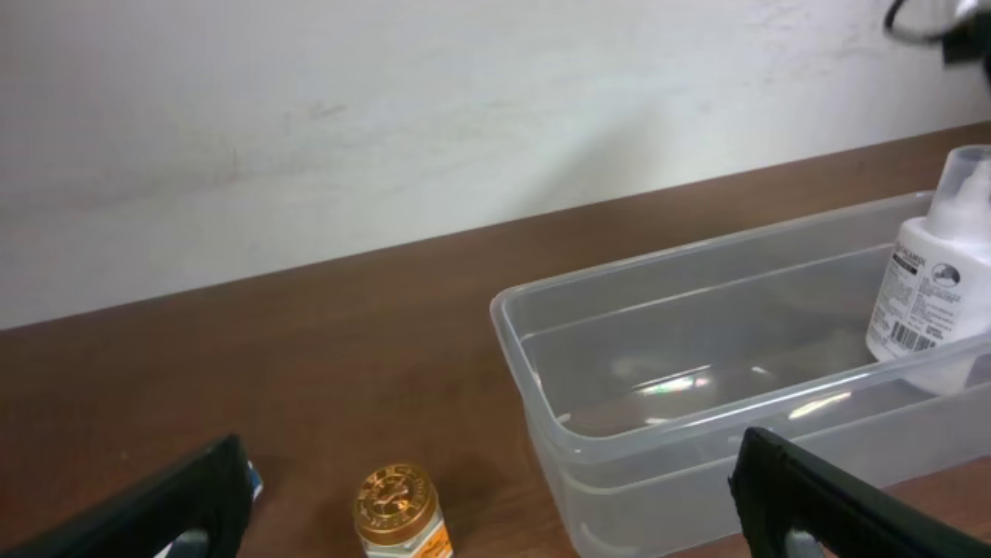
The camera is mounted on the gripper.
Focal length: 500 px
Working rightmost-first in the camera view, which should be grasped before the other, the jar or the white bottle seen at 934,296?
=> the white bottle
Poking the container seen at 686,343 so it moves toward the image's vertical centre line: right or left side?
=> right
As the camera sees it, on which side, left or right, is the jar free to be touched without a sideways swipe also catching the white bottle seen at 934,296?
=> left
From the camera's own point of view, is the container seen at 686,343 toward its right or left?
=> right
